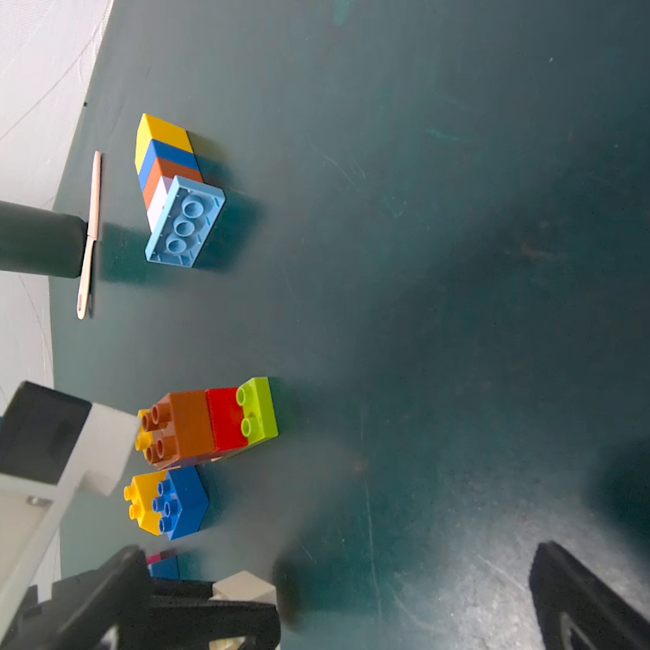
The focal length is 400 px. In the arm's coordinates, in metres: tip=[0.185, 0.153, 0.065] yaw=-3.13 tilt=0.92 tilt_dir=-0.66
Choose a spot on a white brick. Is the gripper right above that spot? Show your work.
White brick: pixel (244, 588)
Spot straight below the gripper: (457, 513)
Offset right in the image ≈ -0.110 m
Offset up in the image ≈ -0.058 m
Image right, in the arm's axes = (cos(yaw), sin(yaw)) = (cos(-3.13), sin(-3.13)) = (-1.000, -0.012)
Image up, in the arm's axes = (-sin(yaw), cos(yaw)) = (0.012, -1.000)
Move = offset right · image right + offset up · image up = -0.110 · (-1.000, -0.012) + (-0.058) · (0.012, -1.000) = (0.109, 0.059) m
Target = tip + move = (0.185, 0.153) + (0.109, 0.059) = (0.294, 0.212) m
Distance to move = √(0.109² + 0.059²) = 0.124 m
Lined up (within 0.02 m)? 0.124 ≥ 0.02, so no
